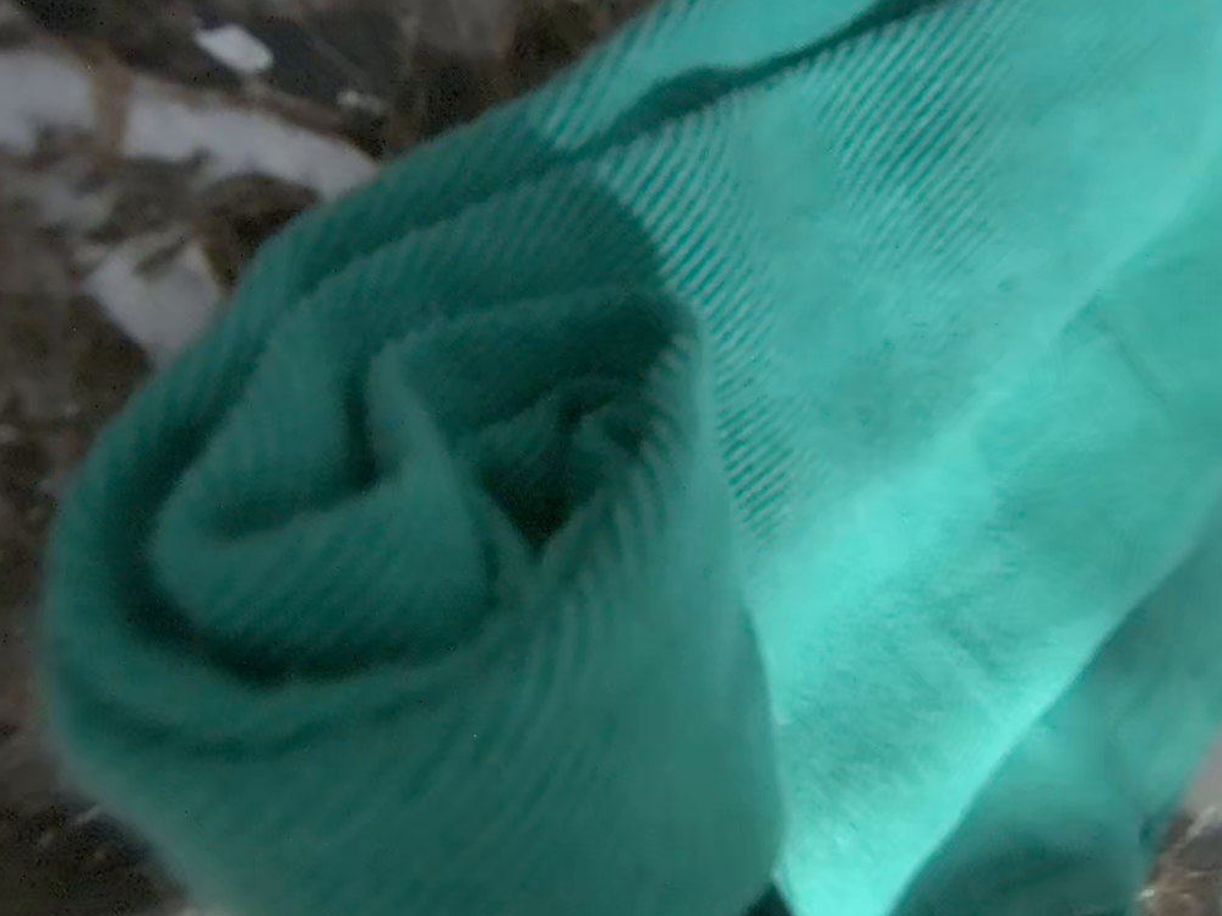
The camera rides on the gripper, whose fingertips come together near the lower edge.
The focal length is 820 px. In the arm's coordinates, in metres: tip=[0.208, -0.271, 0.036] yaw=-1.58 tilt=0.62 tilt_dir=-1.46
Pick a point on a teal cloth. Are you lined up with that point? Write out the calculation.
Teal cloth: at (762, 476)
Where the gripper would land if lowered straight down: (524, 781)
Gap right in the picture ~ 0.026 m
Gap up in the picture ~ 0.042 m
Picture right, in the arm's axes = (cos(yaw), sin(yaw)) = (cos(-1.58), sin(-1.58)) = (-0.009, -1.000)
Picture up, in the arm's axes = (-sin(yaw), cos(yaw)) = (1.000, -0.009)
Move = gap right * picture right + gap up * picture up = 0.026 * (-0.009, -1.000) + 0.042 * (1.000, -0.009) = (0.042, -0.026) m
Target = tip + move = (0.208, -0.271) + (0.042, -0.026) = (0.250, -0.297) m
Length of the move = sqrt(0.042**2 + (-0.026)**2) = 0.049 m
Lined up (within 0.02 m)? 0.049 >= 0.02, so no
